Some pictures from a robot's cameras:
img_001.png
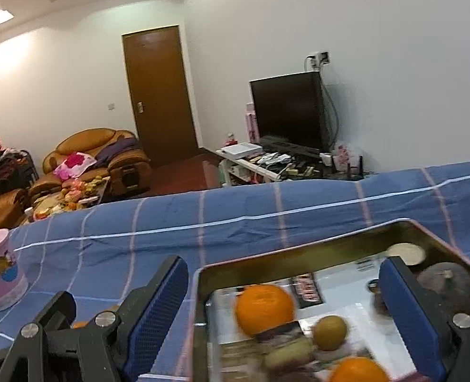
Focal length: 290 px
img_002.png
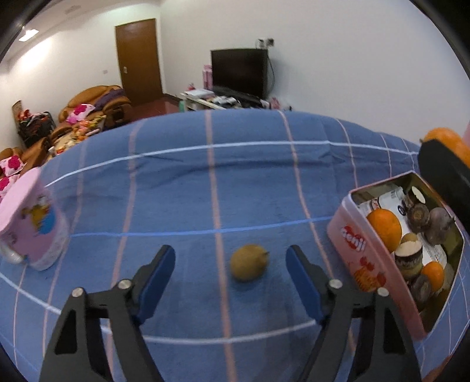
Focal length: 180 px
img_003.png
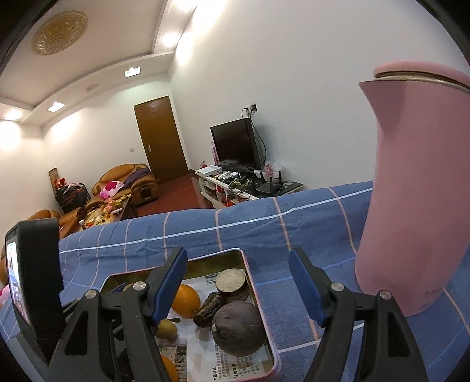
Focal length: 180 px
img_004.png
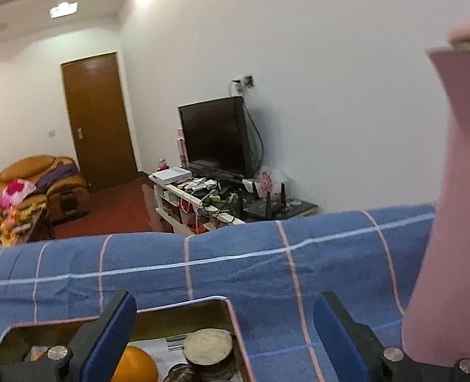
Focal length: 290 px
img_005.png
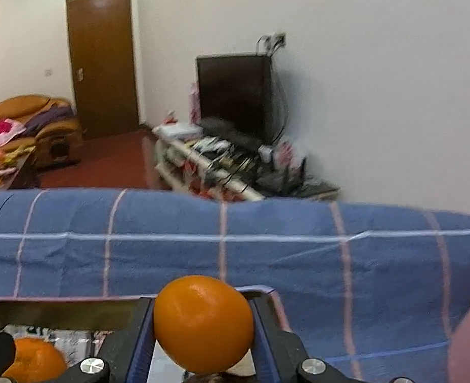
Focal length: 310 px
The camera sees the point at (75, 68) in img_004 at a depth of 349.8 centimetres.
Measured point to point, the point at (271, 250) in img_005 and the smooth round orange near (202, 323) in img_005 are 12.6 centimetres apart.
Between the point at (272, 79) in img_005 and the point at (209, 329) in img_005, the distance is 148.3 centimetres.
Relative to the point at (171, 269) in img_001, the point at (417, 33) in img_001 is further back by 78.1 centimetres.
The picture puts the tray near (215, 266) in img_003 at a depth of 21.4 centimetres.
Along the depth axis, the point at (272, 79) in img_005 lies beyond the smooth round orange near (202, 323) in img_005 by 134.7 centimetres.
